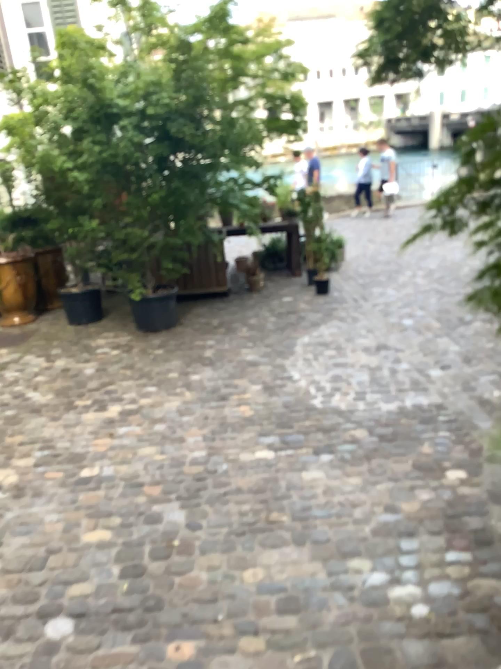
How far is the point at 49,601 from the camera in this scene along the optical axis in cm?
206

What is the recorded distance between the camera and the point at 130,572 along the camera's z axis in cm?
218

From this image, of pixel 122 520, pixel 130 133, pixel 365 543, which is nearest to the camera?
pixel 365 543

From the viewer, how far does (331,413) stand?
3426mm

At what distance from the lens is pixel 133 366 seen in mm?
4516

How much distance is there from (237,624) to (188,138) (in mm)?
4079

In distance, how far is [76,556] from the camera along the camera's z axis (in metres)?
2.28

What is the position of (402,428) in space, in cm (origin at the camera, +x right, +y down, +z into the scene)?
(87, 58, 316)

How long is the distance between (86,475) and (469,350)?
9.70 feet

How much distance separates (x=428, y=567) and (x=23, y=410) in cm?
283

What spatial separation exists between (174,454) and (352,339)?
220cm

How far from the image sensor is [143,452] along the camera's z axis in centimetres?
310

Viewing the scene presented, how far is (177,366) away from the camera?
4.45 m

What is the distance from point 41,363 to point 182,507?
2641mm

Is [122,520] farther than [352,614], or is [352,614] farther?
[122,520]

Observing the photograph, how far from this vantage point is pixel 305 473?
278 centimetres

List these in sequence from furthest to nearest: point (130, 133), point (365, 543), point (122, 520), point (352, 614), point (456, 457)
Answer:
point (130, 133) > point (456, 457) > point (122, 520) > point (365, 543) > point (352, 614)

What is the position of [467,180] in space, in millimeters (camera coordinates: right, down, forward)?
(435, -293, 1101)

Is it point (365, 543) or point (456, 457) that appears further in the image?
point (456, 457)

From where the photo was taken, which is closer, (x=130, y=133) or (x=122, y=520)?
(x=122, y=520)

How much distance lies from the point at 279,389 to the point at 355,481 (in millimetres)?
1237

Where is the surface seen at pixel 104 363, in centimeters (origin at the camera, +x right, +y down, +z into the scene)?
(-121, 30, 462)

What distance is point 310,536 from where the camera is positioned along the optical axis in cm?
232
